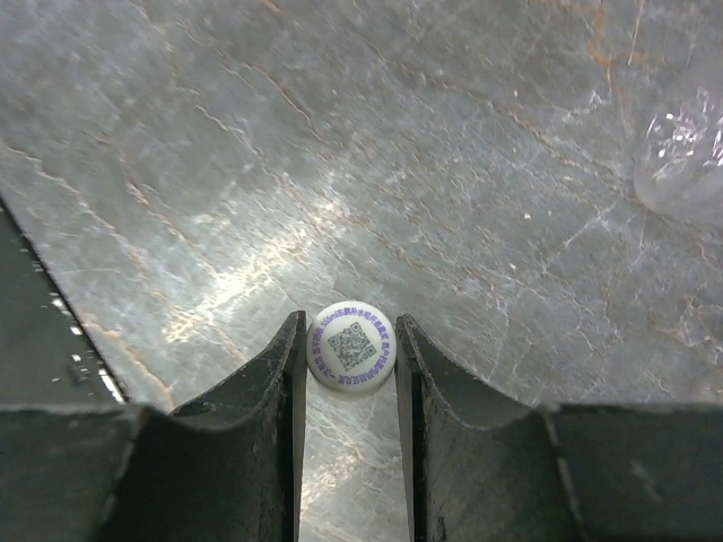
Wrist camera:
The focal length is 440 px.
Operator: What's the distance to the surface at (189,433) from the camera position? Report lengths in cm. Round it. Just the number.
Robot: 3
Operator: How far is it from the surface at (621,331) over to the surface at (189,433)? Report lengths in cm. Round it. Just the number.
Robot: 22
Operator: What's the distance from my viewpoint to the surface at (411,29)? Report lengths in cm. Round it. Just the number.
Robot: 23
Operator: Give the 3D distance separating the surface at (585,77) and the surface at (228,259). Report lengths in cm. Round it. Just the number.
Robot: 20
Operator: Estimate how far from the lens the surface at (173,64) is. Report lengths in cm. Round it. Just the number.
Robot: 24
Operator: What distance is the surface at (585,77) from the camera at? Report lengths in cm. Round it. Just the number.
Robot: 22
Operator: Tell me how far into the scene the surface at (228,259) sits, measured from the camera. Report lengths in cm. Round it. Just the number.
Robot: 23
